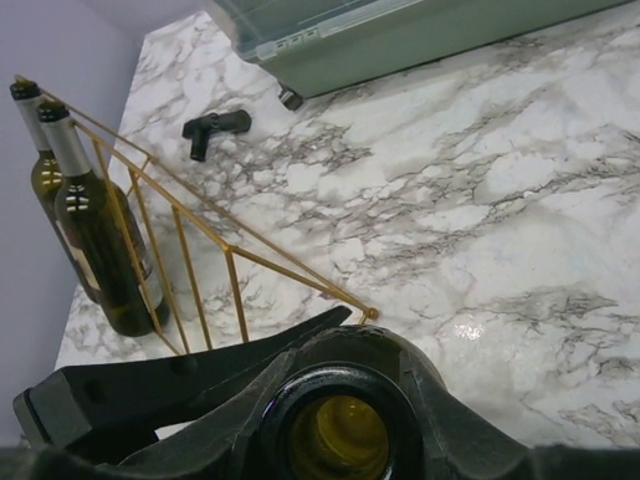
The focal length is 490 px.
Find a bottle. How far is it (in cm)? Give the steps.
Position in the image: (87, 215)
Endpoints: (40, 108), (151, 330)
Span in the image = √((151 − 40)² + (330 − 108)²) = 248 px
Actual span ≈ 28.4 cm
Depth = focal length × actual span ÷ span in the image = 490 × 28.4 ÷ 248 = 56.1 cm
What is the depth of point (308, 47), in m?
0.51
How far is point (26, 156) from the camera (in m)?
0.77
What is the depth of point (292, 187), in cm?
60.7
